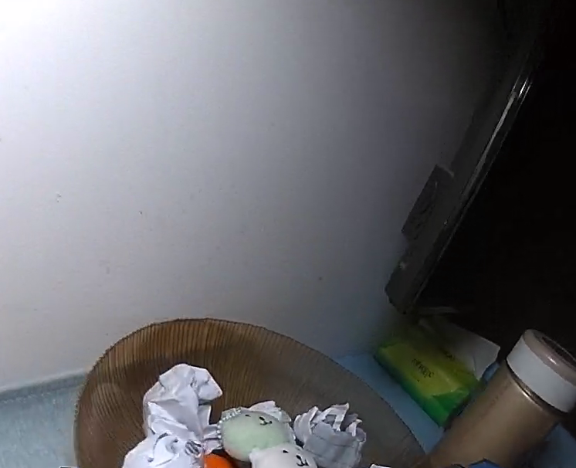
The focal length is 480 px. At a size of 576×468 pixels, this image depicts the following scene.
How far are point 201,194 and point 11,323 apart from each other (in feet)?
0.493

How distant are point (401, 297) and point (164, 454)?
8.06 inches

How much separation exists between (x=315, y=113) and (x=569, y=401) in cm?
27.9

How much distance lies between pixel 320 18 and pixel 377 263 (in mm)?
287

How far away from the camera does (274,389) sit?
0.395 metres

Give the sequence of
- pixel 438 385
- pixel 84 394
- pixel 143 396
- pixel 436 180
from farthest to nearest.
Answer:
1. pixel 438 385
2. pixel 436 180
3. pixel 143 396
4. pixel 84 394

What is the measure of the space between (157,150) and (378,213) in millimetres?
252

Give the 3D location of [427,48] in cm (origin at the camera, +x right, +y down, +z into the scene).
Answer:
(12.3, -16.6, 38.1)

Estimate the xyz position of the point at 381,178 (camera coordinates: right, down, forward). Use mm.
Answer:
(86, -53, 435)

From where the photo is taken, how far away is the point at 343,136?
375 mm

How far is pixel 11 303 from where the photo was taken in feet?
0.820

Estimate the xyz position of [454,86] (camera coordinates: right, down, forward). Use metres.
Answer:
(0.163, -0.151, 0.432)

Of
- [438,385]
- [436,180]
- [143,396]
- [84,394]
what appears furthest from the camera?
[438,385]

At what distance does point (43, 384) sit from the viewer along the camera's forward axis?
291mm

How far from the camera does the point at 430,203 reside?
360mm

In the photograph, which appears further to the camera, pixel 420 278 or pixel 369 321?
pixel 369 321

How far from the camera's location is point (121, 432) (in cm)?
29.1

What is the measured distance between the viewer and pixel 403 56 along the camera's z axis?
1.207ft

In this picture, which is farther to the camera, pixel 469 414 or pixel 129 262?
pixel 469 414

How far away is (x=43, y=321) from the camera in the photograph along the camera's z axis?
0.895 feet

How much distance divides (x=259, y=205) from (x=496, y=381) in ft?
0.739

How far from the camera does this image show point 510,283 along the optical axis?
0.386 metres

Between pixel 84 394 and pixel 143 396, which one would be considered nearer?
pixel 84 394
